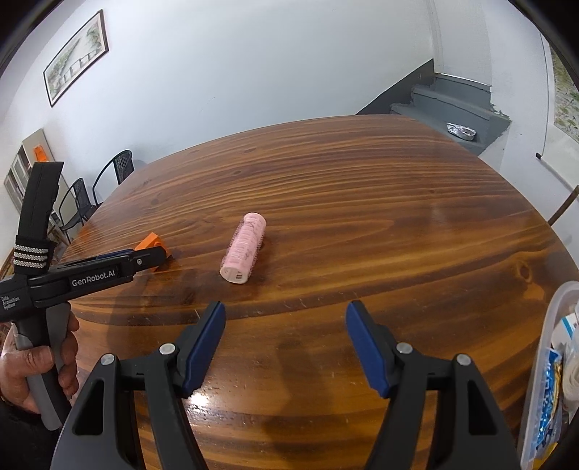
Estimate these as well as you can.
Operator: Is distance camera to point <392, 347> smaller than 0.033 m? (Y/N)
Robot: N
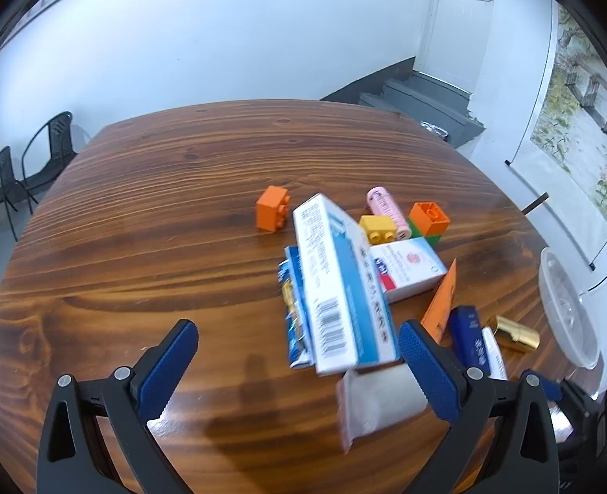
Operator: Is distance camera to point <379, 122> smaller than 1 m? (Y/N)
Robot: Y
